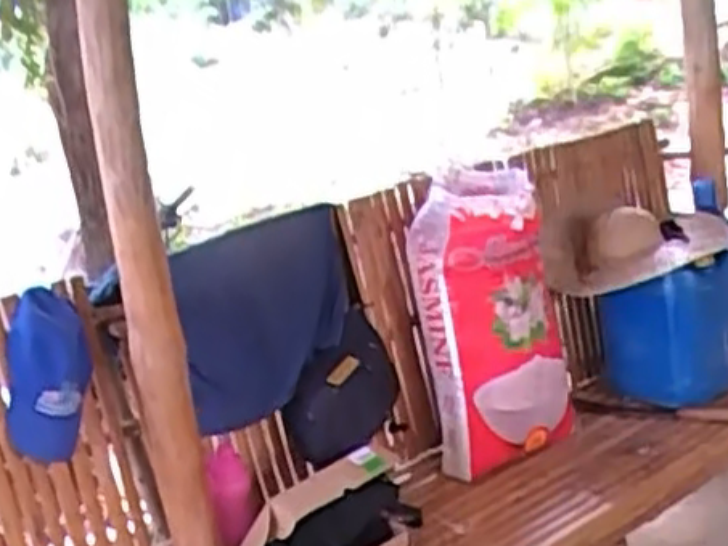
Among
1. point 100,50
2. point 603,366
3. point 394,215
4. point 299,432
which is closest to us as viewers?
point 100,50

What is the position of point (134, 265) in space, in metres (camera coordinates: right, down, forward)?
(-0.382, -0.012, 1.702)

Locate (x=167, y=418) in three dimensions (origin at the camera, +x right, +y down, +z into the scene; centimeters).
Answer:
(-34.6, 25.7, 181.1)

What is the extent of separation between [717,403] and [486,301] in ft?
2.157

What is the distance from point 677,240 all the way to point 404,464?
0.839m

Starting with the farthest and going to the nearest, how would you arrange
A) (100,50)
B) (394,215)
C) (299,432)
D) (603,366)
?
(603,366), (394,215), (299,432), (100,50)

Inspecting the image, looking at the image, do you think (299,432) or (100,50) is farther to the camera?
(299,432)

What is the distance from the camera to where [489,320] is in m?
2.162

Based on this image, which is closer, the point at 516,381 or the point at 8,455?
the point at 8,455

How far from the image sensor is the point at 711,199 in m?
2.620

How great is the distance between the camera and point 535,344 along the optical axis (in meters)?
2.167

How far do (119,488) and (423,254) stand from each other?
0.776 m

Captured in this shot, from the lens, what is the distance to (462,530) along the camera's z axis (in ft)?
6.624

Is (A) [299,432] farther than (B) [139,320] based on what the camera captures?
Yes

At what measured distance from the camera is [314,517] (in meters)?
1.799

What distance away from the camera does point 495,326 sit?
2168 mm

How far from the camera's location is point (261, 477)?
79.31 inches

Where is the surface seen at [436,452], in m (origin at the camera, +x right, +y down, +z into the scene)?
(0.158, 0.392, 2.259)

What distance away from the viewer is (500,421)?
2.158 metres

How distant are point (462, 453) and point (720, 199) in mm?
930

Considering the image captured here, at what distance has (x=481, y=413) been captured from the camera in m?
2.163

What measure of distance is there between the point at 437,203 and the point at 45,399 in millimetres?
880

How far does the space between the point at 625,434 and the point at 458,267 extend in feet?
1.899
